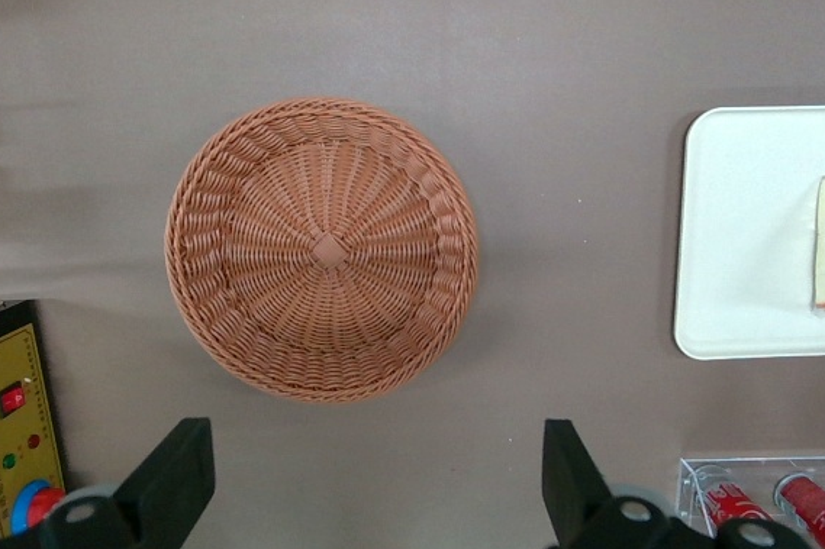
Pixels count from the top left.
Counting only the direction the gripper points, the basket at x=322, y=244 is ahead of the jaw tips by 41 centimeters.
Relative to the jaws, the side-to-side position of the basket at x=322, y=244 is 9 centimeters to the left.
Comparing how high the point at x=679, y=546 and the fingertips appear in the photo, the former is lower.
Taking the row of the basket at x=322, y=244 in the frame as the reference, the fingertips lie below it.
